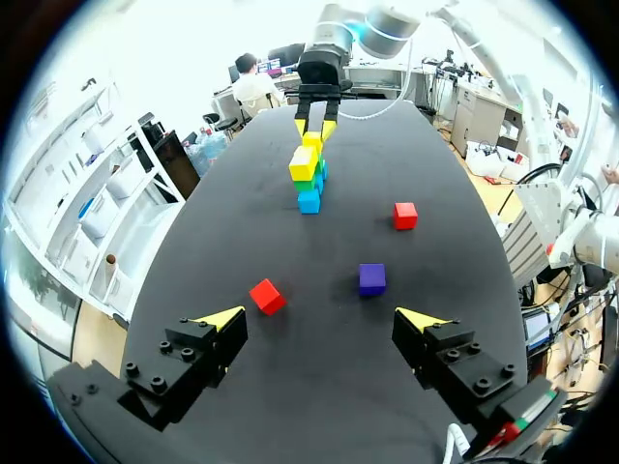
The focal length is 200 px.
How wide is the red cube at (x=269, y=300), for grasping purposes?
4.0 cm

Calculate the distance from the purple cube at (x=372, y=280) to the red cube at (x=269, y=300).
12.5 cm

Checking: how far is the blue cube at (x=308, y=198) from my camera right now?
32.5 cm

